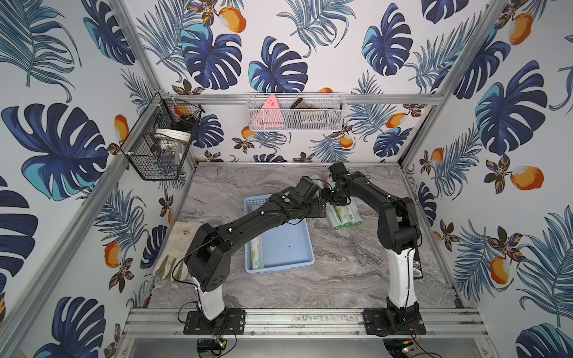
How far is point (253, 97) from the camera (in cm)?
94.3
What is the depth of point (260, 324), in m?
0.768
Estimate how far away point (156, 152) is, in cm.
94.9
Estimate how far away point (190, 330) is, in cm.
74.4
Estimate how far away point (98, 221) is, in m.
0.647
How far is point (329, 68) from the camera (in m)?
0.882
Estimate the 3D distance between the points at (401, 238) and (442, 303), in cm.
43.8
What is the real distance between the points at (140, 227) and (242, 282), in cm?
43.9
